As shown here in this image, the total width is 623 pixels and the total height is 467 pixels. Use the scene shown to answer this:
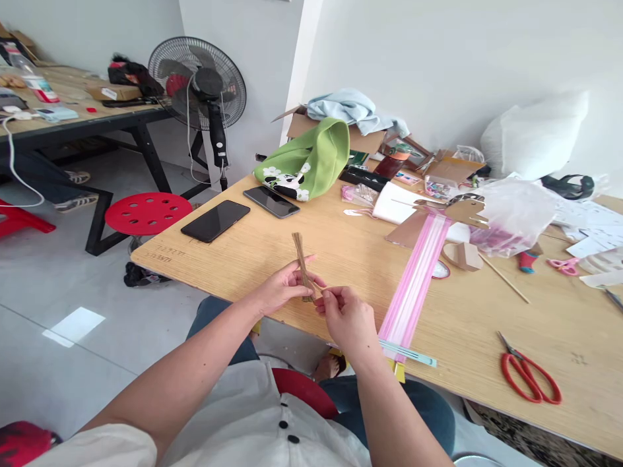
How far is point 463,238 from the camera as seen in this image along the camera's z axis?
0.63 metres

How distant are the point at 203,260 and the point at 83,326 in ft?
3.41

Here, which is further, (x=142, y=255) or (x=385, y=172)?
(x=385, y=172)

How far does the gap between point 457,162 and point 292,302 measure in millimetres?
885

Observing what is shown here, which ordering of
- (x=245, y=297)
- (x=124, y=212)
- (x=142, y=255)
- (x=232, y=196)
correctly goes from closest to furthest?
(x=245, y=297) → (x=142, y=255) → (x=232, y=196) → (x=124, y=212)

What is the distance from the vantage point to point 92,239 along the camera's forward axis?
37.19 inches

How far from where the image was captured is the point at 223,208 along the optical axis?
1.85 metres

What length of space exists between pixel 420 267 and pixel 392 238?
6.21 inches

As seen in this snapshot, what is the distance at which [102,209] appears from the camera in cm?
89.1

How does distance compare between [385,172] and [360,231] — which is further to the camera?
[385,172]

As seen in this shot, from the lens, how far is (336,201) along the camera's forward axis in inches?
25.52

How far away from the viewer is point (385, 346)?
348 millimetres

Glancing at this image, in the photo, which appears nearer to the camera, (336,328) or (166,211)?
(336,328)

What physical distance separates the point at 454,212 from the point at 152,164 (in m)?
1.37

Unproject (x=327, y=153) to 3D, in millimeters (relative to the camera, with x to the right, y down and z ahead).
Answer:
(38, -266, 528)

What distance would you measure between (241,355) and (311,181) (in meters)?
0.59

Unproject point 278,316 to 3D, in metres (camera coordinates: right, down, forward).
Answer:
(-0.056, 0.185, 0.343)

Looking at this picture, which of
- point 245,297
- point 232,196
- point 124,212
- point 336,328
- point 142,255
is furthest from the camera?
point 124,212

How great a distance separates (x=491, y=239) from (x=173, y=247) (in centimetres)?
78.2

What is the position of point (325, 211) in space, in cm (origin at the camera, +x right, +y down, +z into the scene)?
(3.7, -8.4, 60.0)

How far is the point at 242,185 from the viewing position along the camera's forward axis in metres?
0.59

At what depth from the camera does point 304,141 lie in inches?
23.20

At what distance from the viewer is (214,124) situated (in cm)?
88.3
